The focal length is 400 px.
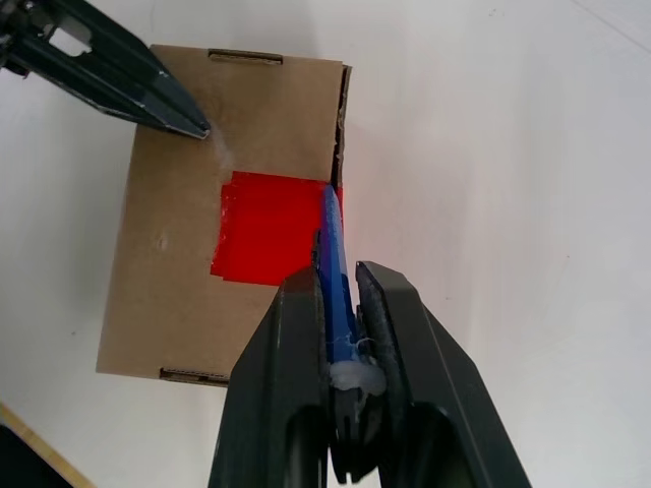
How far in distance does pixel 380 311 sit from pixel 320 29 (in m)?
0.214

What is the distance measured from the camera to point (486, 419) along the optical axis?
5.6cm

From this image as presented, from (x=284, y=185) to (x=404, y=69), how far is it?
120 mm

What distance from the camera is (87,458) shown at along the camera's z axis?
21.6 centimetres

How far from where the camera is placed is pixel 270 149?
166 millimetres

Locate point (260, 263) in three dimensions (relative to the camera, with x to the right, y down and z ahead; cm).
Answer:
(-2.2, 0.7, 16.0)

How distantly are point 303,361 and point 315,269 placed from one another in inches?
1.22

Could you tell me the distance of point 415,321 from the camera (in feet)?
0.223

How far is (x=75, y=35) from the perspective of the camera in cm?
15.1

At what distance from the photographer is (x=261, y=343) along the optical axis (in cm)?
6.7

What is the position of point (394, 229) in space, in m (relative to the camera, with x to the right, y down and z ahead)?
(0.043, -0.009, 0.220)

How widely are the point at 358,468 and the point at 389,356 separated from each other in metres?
0.018

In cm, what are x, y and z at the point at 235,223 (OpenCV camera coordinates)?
(-3.2, -0.9, 16.3)

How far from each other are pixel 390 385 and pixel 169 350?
11.7cm

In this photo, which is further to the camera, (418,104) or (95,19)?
(418,104)

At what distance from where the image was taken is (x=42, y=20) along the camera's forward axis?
0.472ft

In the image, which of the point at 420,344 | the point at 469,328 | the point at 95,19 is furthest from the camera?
the point at 469,328

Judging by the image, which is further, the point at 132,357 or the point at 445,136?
the point at 445,136

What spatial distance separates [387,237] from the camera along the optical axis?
0.220 meters

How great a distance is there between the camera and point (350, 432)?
0.059 m

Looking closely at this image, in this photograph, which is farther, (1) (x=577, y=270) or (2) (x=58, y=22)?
(1) (x=577, y=270)

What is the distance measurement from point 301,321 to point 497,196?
189 mm

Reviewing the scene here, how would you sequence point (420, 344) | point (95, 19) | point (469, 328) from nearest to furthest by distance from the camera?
1. point (420, 344)
2. point (95, 19)
3. point (469, 328)
